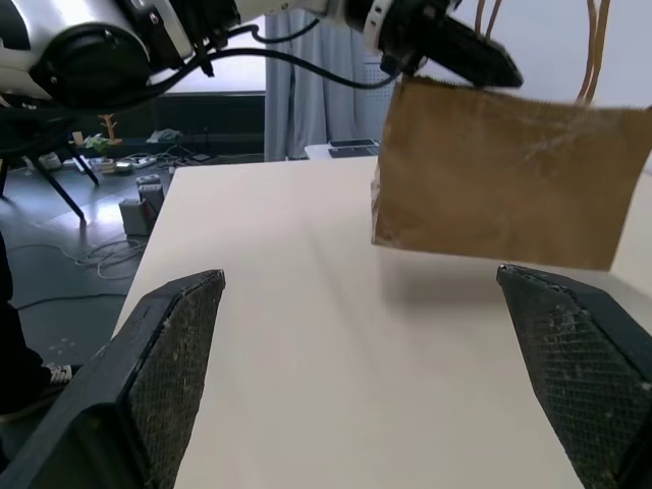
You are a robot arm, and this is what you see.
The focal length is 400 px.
From the camera, how far is the spot at pixel x=594, y=382? Reply in plain English.

Roughly 2.6 in from the viewpoint.

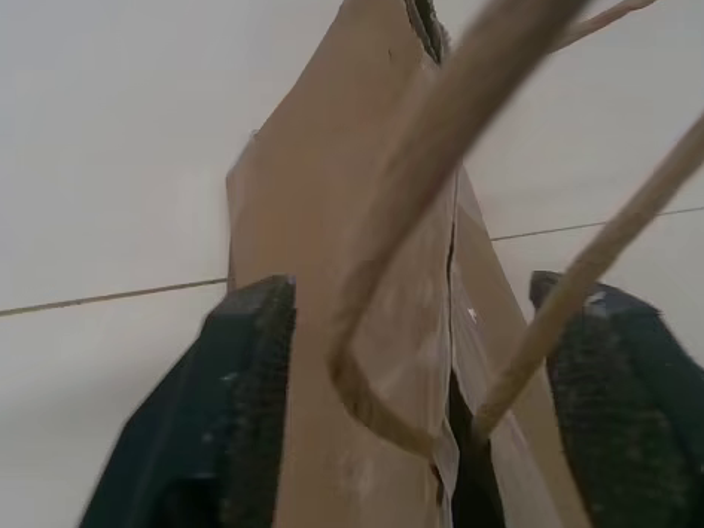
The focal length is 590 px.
From the camera, how far is the spot at pixel x=125, y=296? Reply in plain English.

Roughly 9.8 in from the viewpoint.

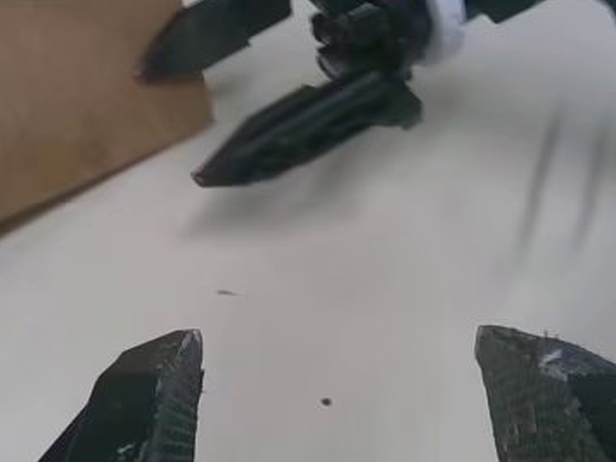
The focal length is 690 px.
From the camera, how far is the spot at pixel x=87, y=37? Reply in plain English.

Roughly 11.2 in from the viewpoint.

